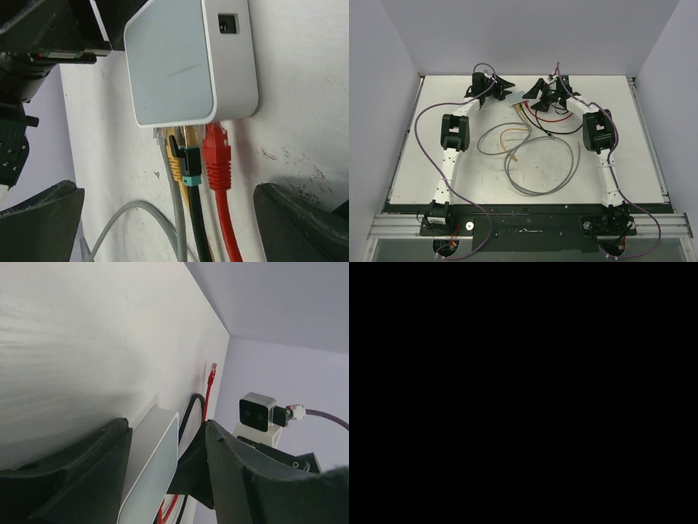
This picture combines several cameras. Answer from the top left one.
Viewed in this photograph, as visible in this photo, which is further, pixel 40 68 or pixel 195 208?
pixel 40 68

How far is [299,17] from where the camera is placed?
0.117m

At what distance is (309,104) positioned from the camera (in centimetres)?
11.9

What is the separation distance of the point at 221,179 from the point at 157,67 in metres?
0.072

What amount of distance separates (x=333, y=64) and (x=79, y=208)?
11.6cm

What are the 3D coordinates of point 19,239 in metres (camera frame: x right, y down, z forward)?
(-0.042, 0.030, 0.087)

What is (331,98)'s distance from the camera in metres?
0.110

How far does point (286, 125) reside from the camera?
0.131 meters

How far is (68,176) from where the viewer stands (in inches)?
29.91

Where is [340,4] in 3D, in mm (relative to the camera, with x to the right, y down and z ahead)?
(52, -40, 102)

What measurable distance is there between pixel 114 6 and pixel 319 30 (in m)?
0.157

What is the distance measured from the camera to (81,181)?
670 millimetres

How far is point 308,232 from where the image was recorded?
9.0cm

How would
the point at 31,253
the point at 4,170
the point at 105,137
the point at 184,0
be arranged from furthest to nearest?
1. the point at 105,137
2. the point at 4,170
3. the point at 184,0
4. the point at 31,253

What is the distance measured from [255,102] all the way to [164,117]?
56mm

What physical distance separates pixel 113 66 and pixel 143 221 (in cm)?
16.1

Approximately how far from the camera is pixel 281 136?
13.4 centimetres

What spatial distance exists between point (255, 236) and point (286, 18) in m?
0.104

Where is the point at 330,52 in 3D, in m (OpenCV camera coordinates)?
(0.052, -0.026, 0.108)

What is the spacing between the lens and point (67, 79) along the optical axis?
22.86 inches

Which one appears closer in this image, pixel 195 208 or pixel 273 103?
pixel 273 103

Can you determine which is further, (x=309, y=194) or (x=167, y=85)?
(x=167, y=85)

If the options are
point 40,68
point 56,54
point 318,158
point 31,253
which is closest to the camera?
point 31,253
